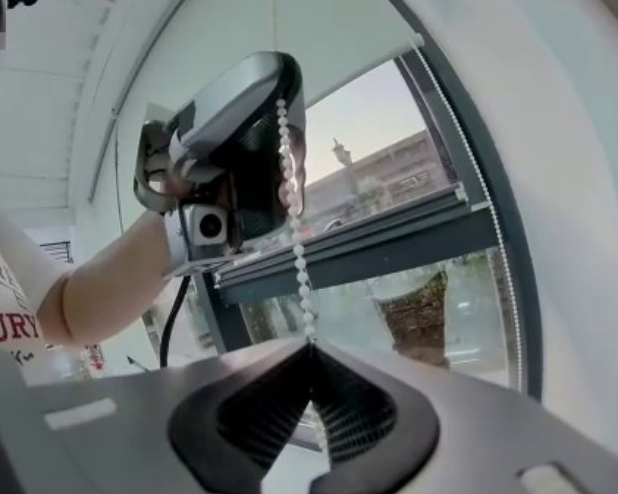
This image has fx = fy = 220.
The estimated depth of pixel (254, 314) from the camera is 0.777 meters.
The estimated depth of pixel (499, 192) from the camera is 0.290 meters.
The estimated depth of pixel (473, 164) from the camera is 0.316 meters.
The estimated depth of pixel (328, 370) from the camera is 0.090 meters.
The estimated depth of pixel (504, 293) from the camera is 0.378 meters.
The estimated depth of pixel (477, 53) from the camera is 0.241 meters.
